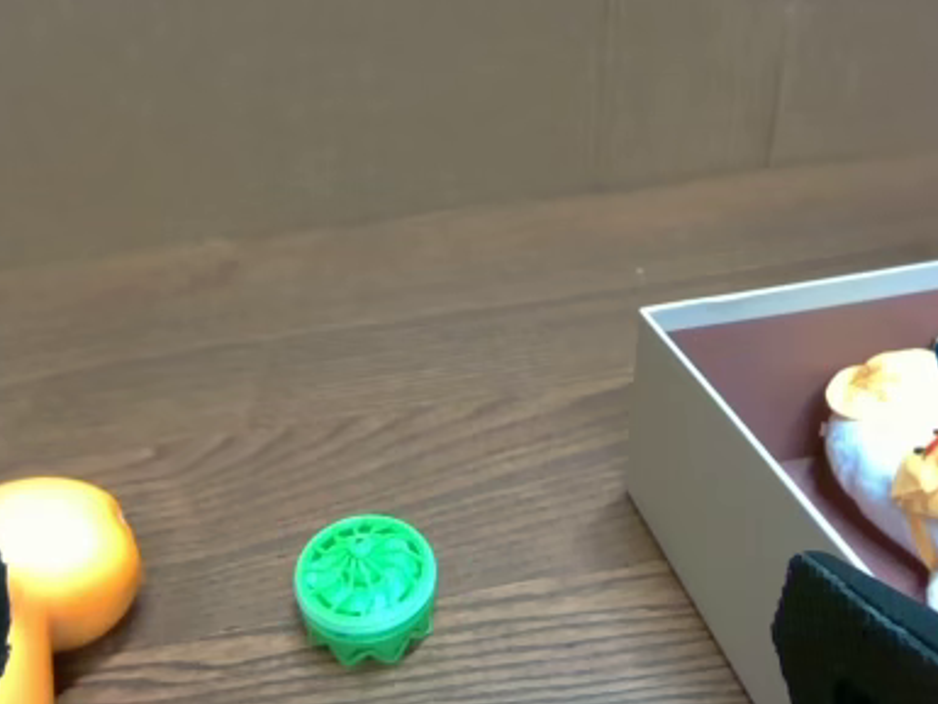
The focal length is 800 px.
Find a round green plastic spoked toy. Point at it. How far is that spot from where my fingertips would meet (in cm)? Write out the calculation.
Where the fingertips would meet: pixel (388, 577), depth ≈ 9.5 cm
Round green plastic spoked toy: pixel (364, 563), depth ≈ 28.7 cm
Ahead = object depth - fingertip depth = 28.7 - 9.5 = 19.2 cm
Right of the fingertips ≈ -1.1 cm
Down from the fingertips ≈ 6.3 cm
Straight-line distance = √(ahead² + right² + down²) = √(19.2² + (-1.1)² + 6.3²) = 20.2 cm
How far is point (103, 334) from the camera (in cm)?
49.9
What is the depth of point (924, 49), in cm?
61.3
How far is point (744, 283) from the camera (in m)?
0.485
